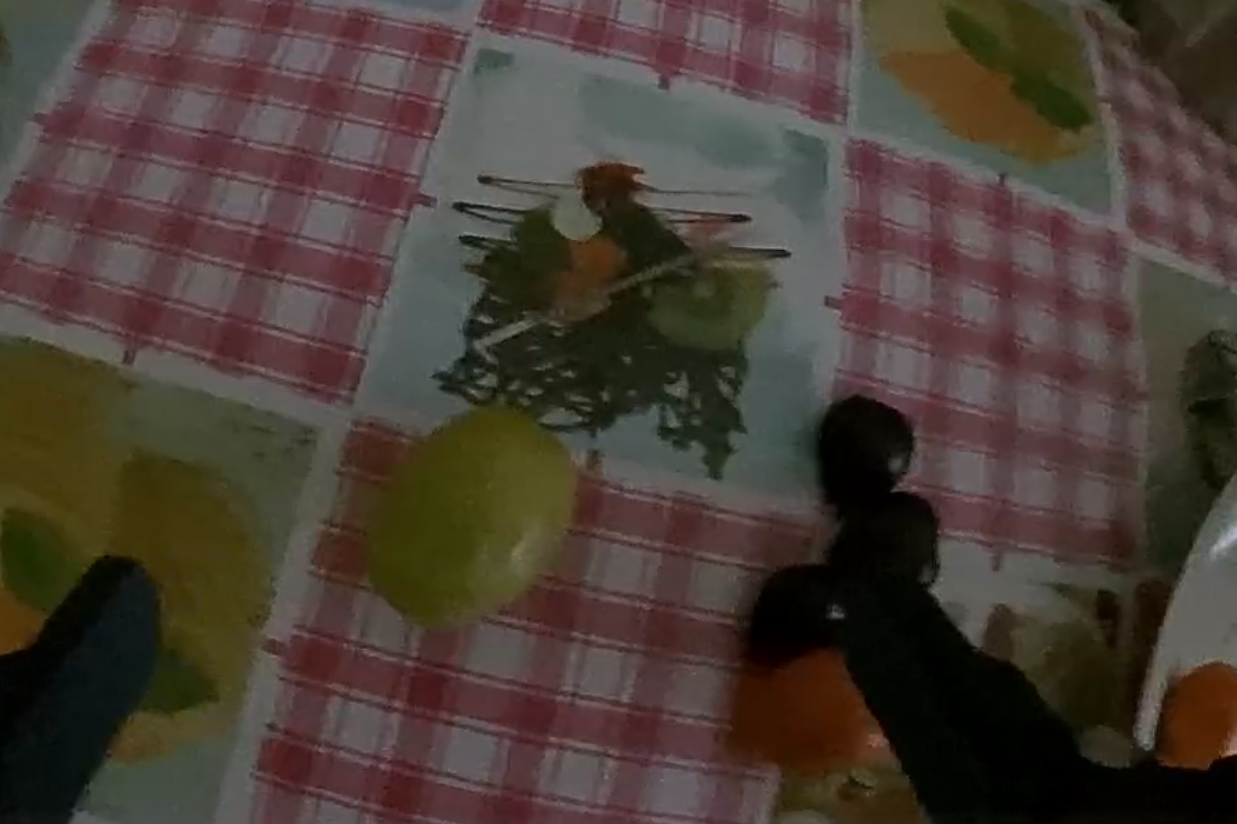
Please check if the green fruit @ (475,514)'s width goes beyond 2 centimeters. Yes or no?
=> yes
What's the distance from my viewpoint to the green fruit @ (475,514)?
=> 17.0 centimeters
